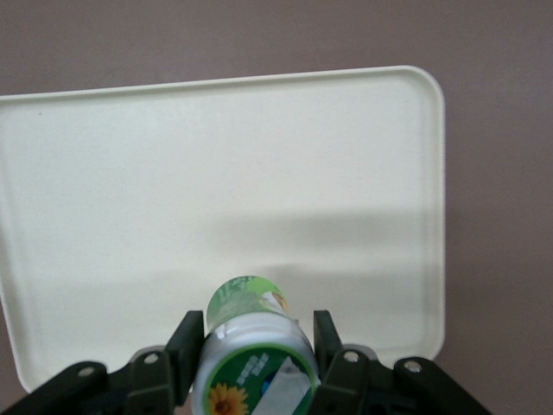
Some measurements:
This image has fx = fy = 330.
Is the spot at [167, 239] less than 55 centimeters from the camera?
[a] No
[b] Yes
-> [b]
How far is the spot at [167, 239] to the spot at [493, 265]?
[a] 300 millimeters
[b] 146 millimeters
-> [a]
